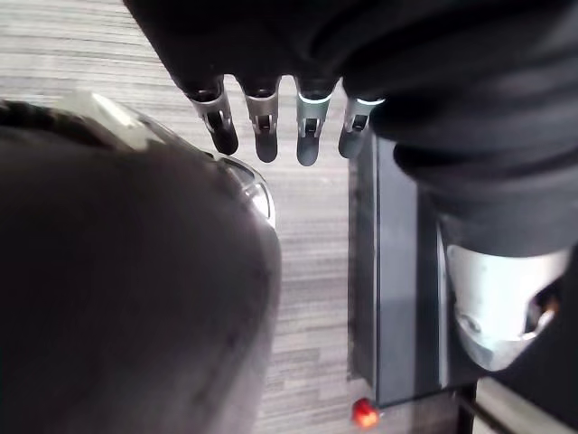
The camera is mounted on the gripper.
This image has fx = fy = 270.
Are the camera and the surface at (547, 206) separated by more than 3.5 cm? yes
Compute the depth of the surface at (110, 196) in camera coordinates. 10.4 cm
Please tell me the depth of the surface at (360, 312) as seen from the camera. 68.3 cm
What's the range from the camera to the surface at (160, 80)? 54.3 cm
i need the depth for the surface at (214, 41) 7.0 cm
